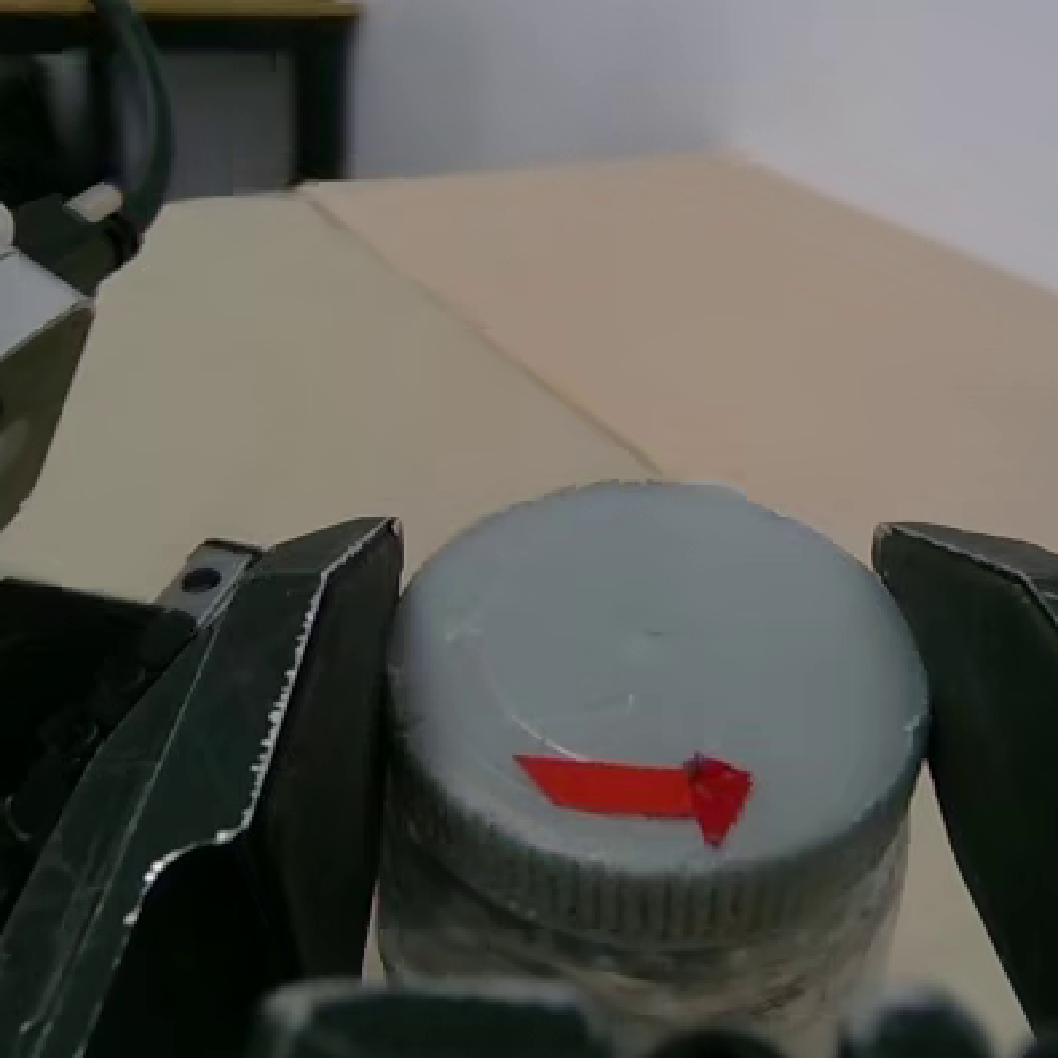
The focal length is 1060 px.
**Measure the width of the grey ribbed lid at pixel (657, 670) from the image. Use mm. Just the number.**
41

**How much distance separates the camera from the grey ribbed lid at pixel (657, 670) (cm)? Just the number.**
8.4

